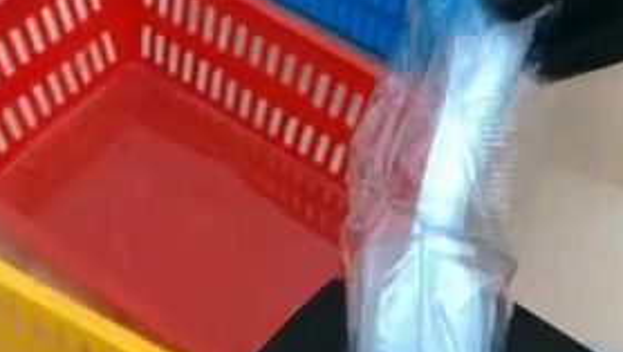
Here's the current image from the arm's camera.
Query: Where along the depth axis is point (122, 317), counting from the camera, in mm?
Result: 187mm from the camera.
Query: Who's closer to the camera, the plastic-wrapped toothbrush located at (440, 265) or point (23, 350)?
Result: It looks like the plastic-wrapped toothbrush located at (440, 265) is nearer.
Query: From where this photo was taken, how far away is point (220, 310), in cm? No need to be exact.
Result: The depth is 25cm.
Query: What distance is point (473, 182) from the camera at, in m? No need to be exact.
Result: Looks like 0.10m.
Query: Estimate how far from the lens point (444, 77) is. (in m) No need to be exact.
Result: 0.11m from the camera.
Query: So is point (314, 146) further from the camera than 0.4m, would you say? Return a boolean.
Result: False
